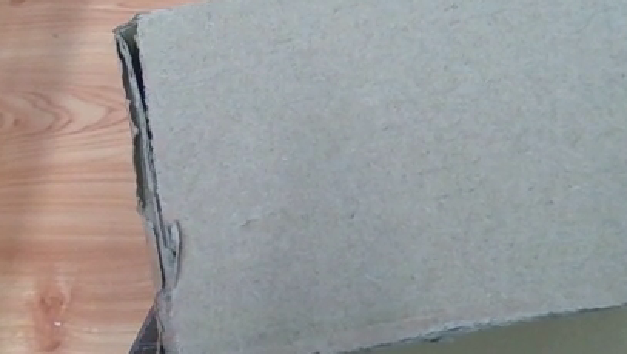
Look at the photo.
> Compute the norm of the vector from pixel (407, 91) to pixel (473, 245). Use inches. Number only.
0.9
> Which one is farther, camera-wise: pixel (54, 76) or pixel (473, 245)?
pixel (54, 76)
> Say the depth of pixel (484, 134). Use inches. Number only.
3.8
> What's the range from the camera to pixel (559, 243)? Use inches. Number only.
3.6
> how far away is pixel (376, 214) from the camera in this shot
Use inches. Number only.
3.6
